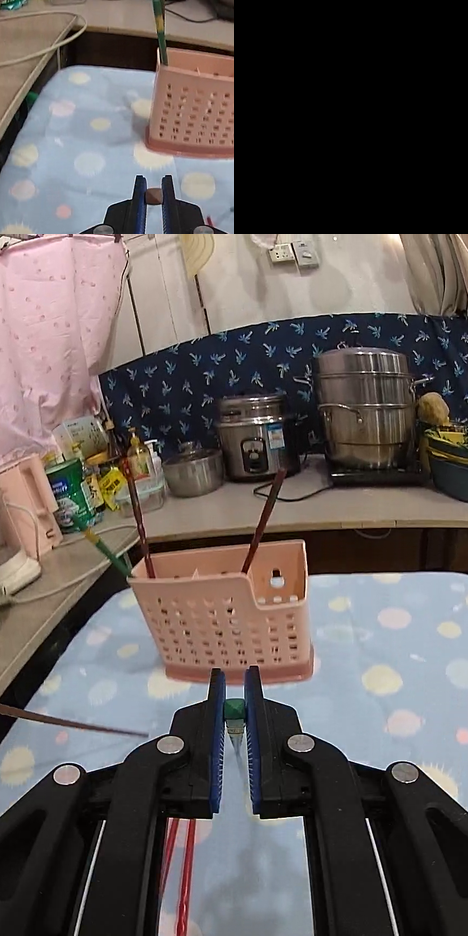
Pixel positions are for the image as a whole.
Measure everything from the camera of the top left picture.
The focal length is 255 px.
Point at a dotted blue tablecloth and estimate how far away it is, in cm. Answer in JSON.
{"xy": [79, 162], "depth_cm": 35.7}
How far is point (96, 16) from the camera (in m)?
0.697
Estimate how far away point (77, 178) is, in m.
0.336
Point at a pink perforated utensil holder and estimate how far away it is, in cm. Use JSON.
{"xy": [211, 113], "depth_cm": 34.4}
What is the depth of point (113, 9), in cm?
76.2
